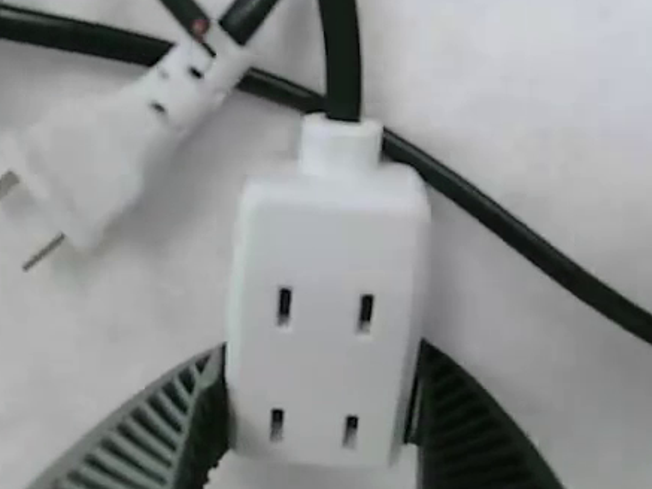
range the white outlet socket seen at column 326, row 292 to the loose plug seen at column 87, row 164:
1.6 inches.
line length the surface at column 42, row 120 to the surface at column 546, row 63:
3.0 inches.
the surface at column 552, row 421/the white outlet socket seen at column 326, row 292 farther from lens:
The surface at column 552, row 421.
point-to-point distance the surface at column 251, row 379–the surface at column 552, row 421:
2.4 inches.
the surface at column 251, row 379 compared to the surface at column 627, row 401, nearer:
The surface at column 251, row 379.
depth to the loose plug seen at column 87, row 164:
4.0 inches.
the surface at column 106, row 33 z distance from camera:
3.7 inches.
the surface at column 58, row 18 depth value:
3.7 inches.
